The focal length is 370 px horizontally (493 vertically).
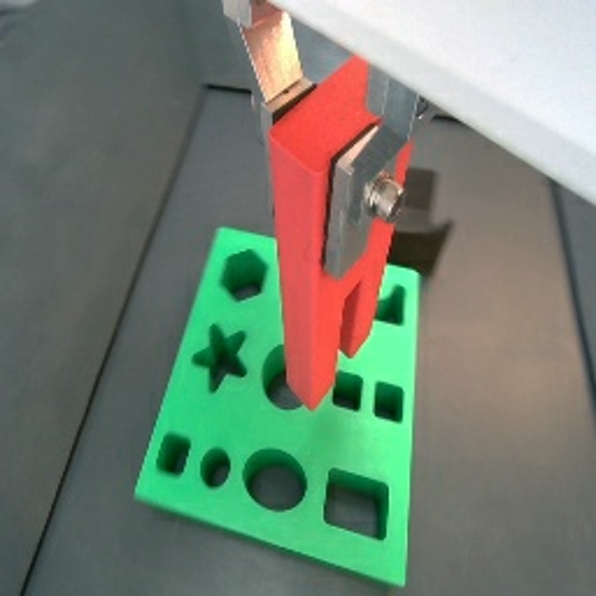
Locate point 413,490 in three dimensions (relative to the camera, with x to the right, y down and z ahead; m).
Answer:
(0.120, 0.140, 0.356)

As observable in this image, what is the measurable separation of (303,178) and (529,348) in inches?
15.84

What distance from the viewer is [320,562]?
301mm

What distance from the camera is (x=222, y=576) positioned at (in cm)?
32.9

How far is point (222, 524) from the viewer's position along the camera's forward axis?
30.0 centimetres

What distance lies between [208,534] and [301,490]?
0.093 meters

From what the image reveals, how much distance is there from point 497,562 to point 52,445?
0.430m

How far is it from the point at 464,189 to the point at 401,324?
22.5cm

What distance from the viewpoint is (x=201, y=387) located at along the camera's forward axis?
0.349 meters

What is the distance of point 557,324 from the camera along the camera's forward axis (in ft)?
1.391

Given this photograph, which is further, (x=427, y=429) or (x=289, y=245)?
(x=427, y=429)

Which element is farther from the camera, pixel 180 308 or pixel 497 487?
pixel 180 308

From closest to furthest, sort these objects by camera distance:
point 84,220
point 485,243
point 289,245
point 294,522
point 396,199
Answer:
point 396,199
point 289,245
point 294,522
point 84,220
point 485,243

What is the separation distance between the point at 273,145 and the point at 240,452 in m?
0.246

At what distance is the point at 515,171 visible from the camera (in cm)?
52.1

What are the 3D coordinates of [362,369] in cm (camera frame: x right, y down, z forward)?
(6.9, 5.0, 35.4)

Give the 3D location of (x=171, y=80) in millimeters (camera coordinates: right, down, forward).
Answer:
(-181, -249, 546)

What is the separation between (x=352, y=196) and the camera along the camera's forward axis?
0.389ft

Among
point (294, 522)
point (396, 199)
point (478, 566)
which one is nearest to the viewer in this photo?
point (396, 199)

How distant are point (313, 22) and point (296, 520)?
0.284 meters

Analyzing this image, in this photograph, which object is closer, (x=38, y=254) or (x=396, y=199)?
(x=396, y=199)

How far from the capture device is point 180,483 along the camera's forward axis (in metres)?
0.314

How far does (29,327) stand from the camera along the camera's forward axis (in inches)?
13.91
